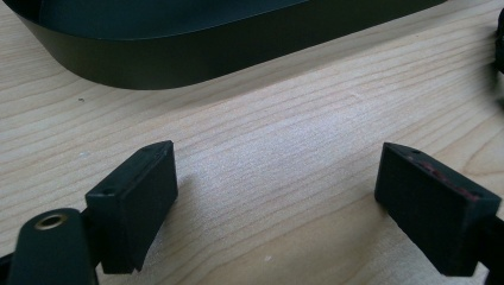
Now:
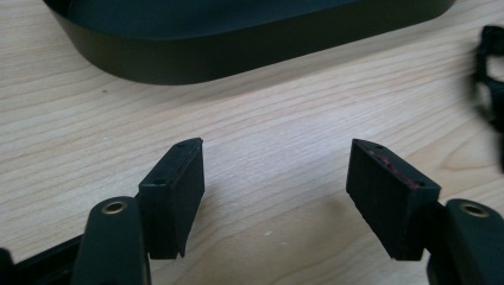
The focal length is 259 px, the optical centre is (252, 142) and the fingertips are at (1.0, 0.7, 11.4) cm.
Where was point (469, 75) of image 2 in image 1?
[487, 65]
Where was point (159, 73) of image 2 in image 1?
[141, 76]
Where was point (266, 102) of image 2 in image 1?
[262, 105]
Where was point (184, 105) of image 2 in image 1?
[171, 111]
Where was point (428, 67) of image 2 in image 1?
[441, 57]
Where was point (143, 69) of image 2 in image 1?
[122, 73]
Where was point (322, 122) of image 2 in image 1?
[325, 126]
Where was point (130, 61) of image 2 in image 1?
[106, 65]
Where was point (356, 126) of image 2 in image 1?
[362, 128]
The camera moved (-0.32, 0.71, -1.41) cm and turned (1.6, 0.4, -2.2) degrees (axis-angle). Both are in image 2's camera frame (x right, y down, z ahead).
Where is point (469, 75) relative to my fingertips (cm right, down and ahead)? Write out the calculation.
Same point in image 1: (487, 65)
Lens distortion: small
With the camera's turn undone = (487, 65) rotated by (-1.6, -0.4, 2.2) degrees = (485, 82)
Shift in x = 485 − 469 = 16 px
Pixels from centre = 485 − 252 = 233 px
Depth = (focal length × move right − pixels from centre × move ahead) / shift = (259 × (-0.32) − 233 × (-1.41)) / 16 = (-82.88 − (-328.53)) / 16 = 245.65 / 16 = 15.4 cm
Right of the camera ≈ 13.1 cm
Down from the camera ≈ -4.1 cm
From the fingertips = (right, down, depth) − fingertips = (13.1, -4.1, 15.4) − (1.0, 0.7, 11.4) = (12.1, -4.8, 4.0) cm
Is that point where the fingertips would close? no
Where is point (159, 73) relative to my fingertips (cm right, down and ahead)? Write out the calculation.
Same point in image 1: (141, 76)
Lens distortion: small
With the camera's turn undone = (141, 76) rotated by (-1.6, -0.4, 2.2) degrees = (142, 79)
Shift in x = 142 − 159 = -17 px
Pixels from centre = 142 − 252 = -110 px
Depth = (focal length × move right − pixels from centre × move ahead) / shift = (259 × (-0.32) − (-110) × (-1.41)) / (-17) = (-82.88 − 155.1) / (-17) = -237.98 / (-17) = 14.0 cm
Right of the camera = (x − centre x) × depth / focal length = (159 − 252) × 14.0 / 259 = -5.0 cm
Down from the camera = (y − centre y) × depth / focal length = (73 − 142) × 14.0 / 259 = -3.7 cm
From the fingertips = (right, down, depth) − fingertips = (-5.0, -3.7, 14.0) − (1.0, 0.7, 11.4) = (-6.0, -4.4, 2.6) cm
Is that point where the fingertips would close? no
